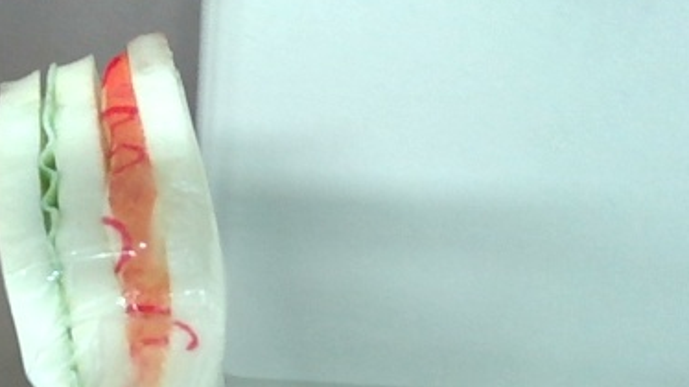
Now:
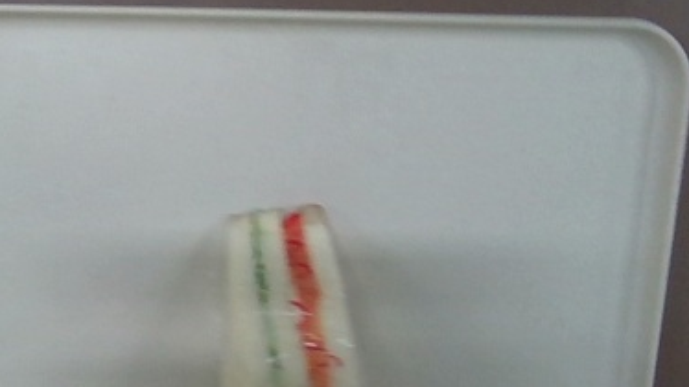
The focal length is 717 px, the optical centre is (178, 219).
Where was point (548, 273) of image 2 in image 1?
out of view
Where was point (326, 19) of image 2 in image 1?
out of view
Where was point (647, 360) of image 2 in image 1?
out of view
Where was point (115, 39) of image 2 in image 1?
out of view
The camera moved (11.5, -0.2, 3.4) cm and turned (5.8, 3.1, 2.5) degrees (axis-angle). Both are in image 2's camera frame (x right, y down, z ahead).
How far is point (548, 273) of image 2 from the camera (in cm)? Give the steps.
Match in image 1: out of view, so can't triangulate
Depth ≈ 36.8 cm
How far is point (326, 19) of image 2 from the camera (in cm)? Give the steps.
Match in image 1: out of view, so can't triangulate
Depth ≈ 34.7 cm
